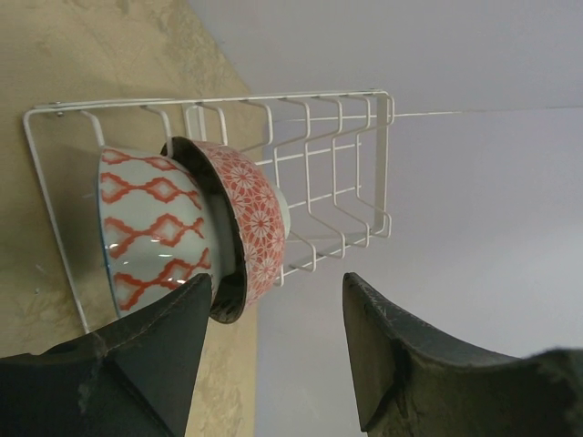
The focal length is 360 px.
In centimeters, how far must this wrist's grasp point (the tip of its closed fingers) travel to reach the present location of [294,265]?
19.0

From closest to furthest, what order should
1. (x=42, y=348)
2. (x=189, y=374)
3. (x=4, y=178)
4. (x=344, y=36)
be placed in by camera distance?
1. (x=189, y=374)
2. (x=4, y=178)
3. (x=42, y=348)
4. (x=344, y=36)

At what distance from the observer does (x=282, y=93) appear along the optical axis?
0.59m

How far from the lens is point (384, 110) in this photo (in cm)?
36.6

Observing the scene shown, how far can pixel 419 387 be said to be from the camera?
2.33 inches

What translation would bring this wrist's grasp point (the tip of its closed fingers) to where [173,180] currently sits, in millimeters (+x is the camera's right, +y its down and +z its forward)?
(-52, -45, 25)

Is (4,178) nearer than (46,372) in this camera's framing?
No

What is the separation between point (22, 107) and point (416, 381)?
23.0 centimetres

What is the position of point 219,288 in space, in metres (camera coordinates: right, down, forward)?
(-0.041, 0.036, 0.189)

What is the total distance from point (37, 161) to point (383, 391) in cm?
21.2

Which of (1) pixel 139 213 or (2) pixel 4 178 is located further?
(2) pixel 4 178

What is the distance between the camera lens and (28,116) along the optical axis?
18.8cm

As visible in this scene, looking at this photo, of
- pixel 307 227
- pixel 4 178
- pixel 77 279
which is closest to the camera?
pixel 4 178

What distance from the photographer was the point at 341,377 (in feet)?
2.10

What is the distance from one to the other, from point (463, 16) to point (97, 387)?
1.581ft

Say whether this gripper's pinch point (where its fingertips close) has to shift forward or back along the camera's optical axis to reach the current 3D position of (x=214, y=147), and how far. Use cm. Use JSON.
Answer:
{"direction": "forward", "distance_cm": 4.6}

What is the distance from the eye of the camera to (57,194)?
0.21 m

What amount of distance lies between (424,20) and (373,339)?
428 millimetres

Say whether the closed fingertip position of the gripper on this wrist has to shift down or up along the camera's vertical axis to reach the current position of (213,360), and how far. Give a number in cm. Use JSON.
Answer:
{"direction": "down", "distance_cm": 14.9}

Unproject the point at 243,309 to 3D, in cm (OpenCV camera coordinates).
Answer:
(-2.9, 4.8, 19.3)

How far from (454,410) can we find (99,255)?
251 mm

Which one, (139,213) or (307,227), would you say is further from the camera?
(307,227)

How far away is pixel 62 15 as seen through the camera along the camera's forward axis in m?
0.21

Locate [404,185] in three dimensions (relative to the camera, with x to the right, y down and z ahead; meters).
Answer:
(0.200, -0.067, 0.652)

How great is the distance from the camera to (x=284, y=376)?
2.148ft

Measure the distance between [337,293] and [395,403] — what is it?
591 millimetres

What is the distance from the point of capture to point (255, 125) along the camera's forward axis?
61.9cm
